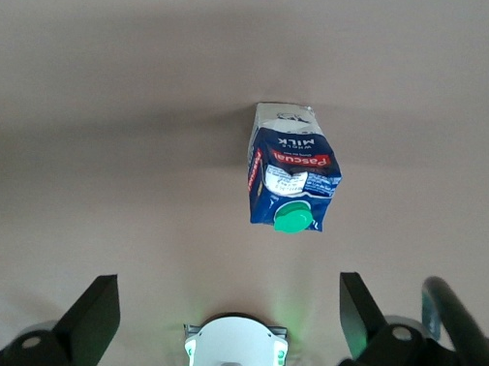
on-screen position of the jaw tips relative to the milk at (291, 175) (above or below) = Below.
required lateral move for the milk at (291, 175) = Right.
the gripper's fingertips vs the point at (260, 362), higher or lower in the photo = Higher.
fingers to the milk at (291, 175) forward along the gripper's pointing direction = 149 mm.
